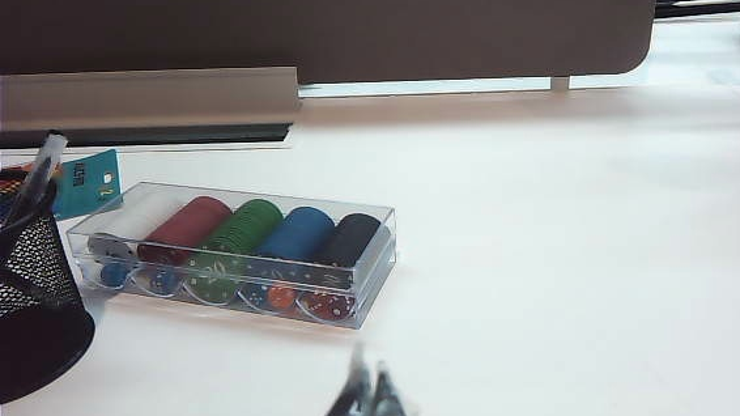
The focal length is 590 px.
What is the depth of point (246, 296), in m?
0.375
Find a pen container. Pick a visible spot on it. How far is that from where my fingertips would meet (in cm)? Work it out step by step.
Where the fingertips would meet: at (370, 381), depth ≈ 9.6 cm
Pen container: at (33, 289), depth ≈ 31.5 cm
Ahead = object depth - fingertip depth = 31.5 - 9.6 = 21.9 cm
Right of the fingertips ≈ -19.8 cm
Down from the fingertips ≈ 3.7 cm
Total distance = √(ahead² + right² + down²) = √(21.9² + (-19.8)² + 3.7²) = 29.8 cm
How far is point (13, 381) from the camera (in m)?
0.319
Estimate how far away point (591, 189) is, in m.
0.509
